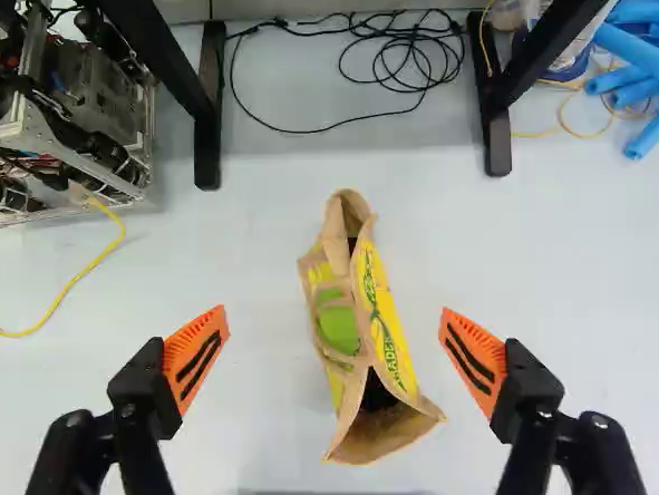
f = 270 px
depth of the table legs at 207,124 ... 78.7 centimetres.
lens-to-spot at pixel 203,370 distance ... 14.4 centimetres.
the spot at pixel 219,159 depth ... 80.9 centimetres.
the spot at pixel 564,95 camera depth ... 85.9 centimetres.
